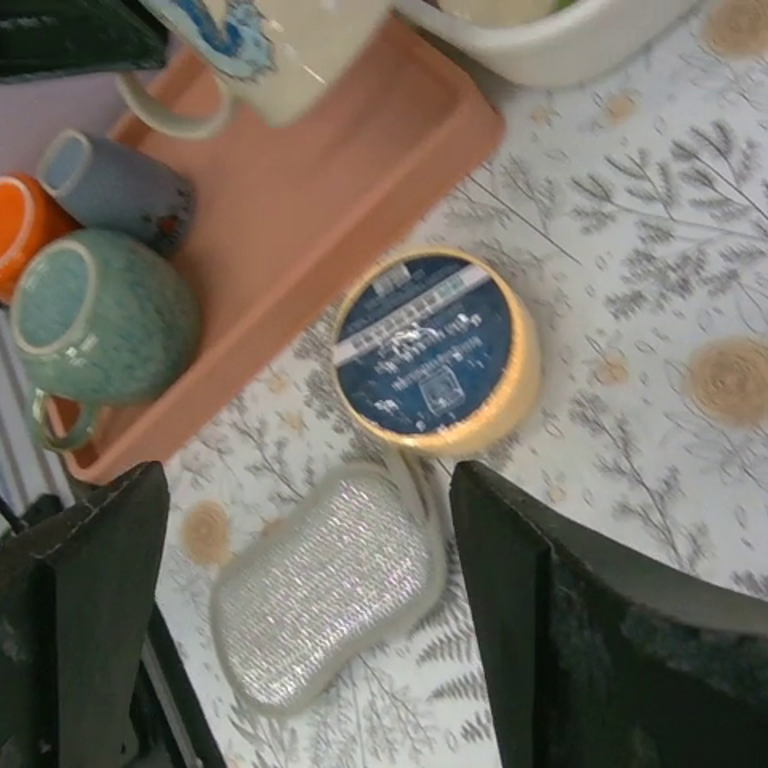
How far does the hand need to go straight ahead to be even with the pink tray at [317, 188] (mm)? Close to 296 millimeters.
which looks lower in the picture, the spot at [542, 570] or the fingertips In the picture, the spot at [542, 570] appears lower than the fingertips.
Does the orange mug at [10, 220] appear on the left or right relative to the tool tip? left
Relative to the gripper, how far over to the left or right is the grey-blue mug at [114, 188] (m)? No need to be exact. Roughly 0.12 meters to the left for the grey-blue mug at [114, 188].
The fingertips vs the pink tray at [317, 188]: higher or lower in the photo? The fingertips are lower in the photo.
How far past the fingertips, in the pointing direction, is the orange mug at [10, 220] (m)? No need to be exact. Estimated 0.29 meters.
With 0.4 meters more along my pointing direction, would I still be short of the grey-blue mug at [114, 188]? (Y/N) N
